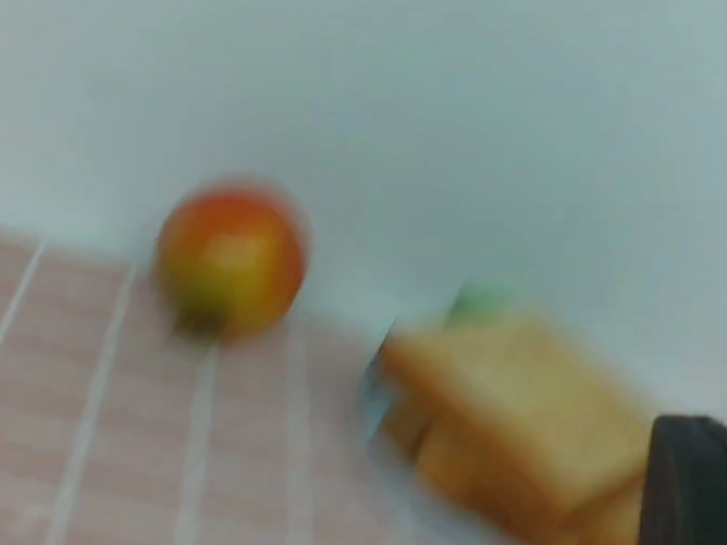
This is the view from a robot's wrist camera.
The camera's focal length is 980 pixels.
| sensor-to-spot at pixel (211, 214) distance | 496 millimetres. |
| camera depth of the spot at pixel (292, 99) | 533 millimetres. |
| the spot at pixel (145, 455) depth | 425 millimetres. |
